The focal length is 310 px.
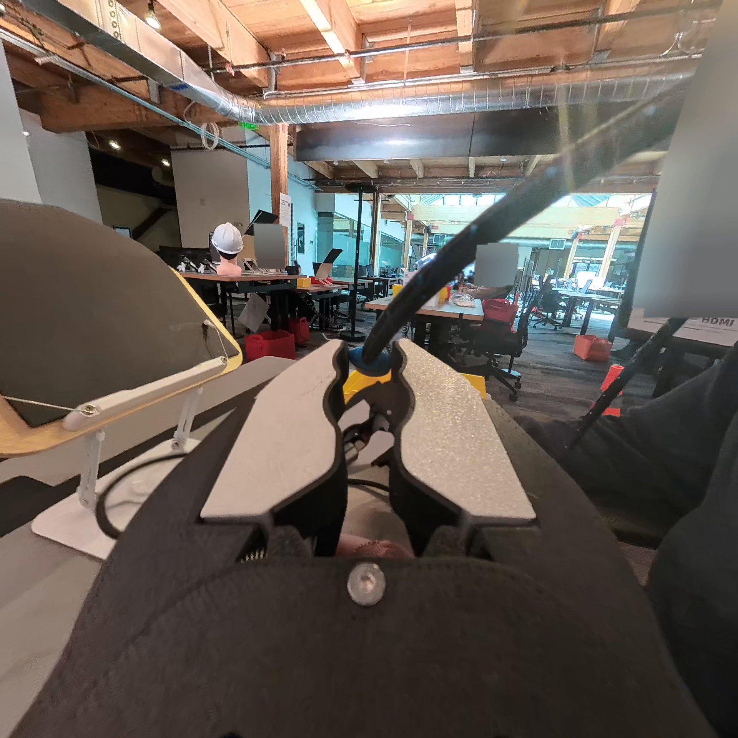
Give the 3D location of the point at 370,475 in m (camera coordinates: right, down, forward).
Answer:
(0.003, 0.175, 0.511)

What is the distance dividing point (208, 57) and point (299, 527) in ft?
17.78

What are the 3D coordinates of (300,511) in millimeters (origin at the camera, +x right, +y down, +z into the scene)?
(-15, 30, 66)

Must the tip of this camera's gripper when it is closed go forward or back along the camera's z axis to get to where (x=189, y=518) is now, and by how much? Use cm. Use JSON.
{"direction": "back", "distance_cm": 8.1}

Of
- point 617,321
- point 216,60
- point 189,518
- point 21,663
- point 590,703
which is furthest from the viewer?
point 216,60

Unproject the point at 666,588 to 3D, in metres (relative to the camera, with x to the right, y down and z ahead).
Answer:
(0.269, 0.199, 0.280)

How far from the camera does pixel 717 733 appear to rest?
201 mm

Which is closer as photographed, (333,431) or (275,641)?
(275,641)

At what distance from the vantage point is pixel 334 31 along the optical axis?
294.1cm

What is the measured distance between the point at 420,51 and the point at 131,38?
2.80 meters

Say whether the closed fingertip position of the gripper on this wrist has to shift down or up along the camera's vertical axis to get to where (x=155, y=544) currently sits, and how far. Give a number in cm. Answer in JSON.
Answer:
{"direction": "down", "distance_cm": 4.3}

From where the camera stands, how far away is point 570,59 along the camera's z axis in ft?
10.44

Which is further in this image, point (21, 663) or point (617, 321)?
point (617, 321)

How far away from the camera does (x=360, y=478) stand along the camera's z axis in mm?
504

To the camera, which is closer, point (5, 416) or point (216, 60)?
point (5, 416)

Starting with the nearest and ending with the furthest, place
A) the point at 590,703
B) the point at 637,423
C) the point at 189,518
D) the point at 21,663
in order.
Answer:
the point at 590,703, the point at 189,518, the point at 21,663, the point at 637,423

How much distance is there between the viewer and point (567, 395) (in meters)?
2.88

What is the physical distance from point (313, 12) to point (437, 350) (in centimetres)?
320.2

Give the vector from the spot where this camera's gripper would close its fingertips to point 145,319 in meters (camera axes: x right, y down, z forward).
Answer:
(-0.315, -0.059, 0.293)

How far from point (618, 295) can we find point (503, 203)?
6383mm

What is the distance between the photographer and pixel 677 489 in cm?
36.4

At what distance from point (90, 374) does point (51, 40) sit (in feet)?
17.05

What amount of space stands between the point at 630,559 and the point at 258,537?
509 millimetres

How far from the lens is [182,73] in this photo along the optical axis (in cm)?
310.4

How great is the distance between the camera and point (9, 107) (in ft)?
10.32

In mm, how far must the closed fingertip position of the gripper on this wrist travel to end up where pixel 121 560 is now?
108

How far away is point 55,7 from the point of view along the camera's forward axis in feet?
7.33
